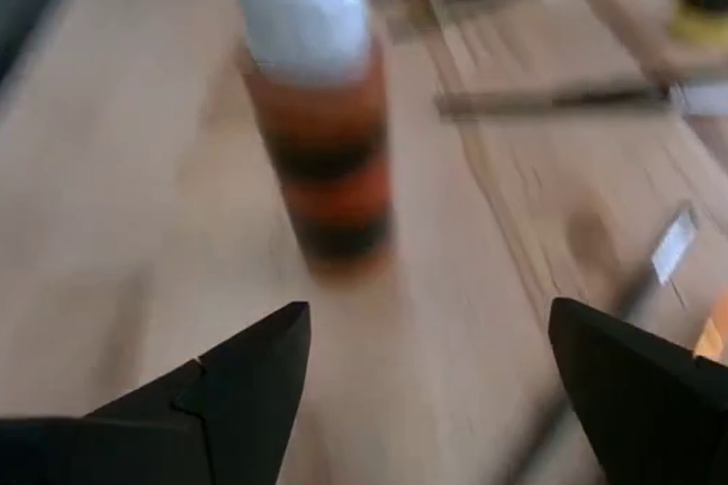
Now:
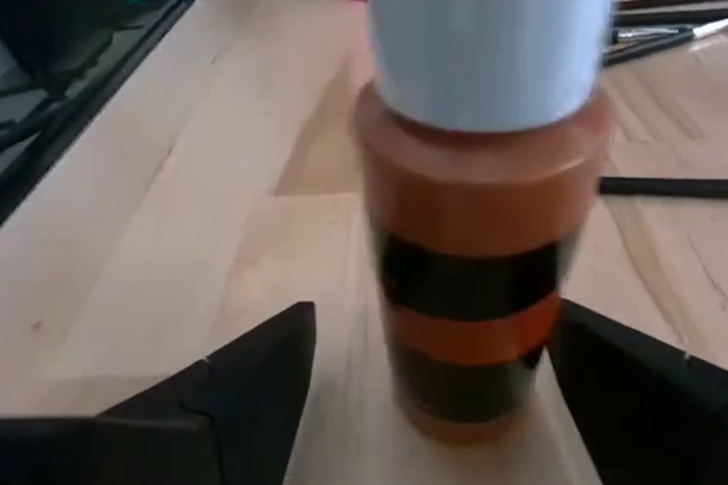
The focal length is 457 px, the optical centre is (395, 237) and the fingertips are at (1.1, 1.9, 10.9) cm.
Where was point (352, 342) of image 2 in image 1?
[271, 236]
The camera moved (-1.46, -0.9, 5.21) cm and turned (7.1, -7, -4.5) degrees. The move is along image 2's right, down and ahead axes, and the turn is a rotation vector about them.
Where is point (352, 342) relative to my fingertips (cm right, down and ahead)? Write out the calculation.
Match in image 1: (271, 236)
Lens distortion: small
With the camera's turn undone = (271, 236) rotated by (-7.1, 7, 4.5) degrees = (327, 285)
Parallax in y = 285 - 342 = -57 px
Pixels from centre = 285 - 237 = 48 px
Depth = (focal length * move down - pixels from centre * move ahead) / parallax = (457 * (-0.9) - 48 * 5.21) / (-57) = (-411.3 - 250.08) / (-57) = -661.38 / (-57) = 11.6 cm
Right of the camera = (x - centre x) * depth / focal length = (352 - 395) * 11.6 / 457 = -1.1 cm
Down from the camera = (y - centre y) * depth / focal length = (342 - 237) * 11.6 / 457 = 2.7 cm
From the fingertips = (right, down, depth) - fingertips = (-1.1, 2.7, 11.6) - (1.1, 1.9, 10.9) = (-2.2, 0.8, 0.7) cm
Between the fingers? maybe
